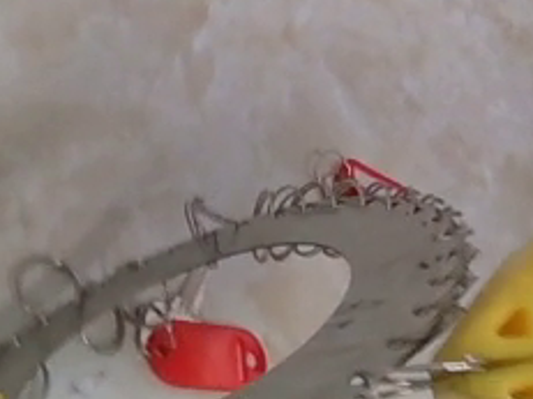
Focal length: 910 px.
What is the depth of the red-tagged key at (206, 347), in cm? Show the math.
Real size ≈ 2.0 cm
Edges: (203, 387), (209, 323)
Size in the image = sqrt((209 - 203)^2 + (387 - 323)^2) = 64 px
Distance = focal length * real size / size in the image = 910 * 2.0 / 64 = 28.4 cm
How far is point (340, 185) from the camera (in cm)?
38.3
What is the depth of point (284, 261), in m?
0.345
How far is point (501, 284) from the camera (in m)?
0.160
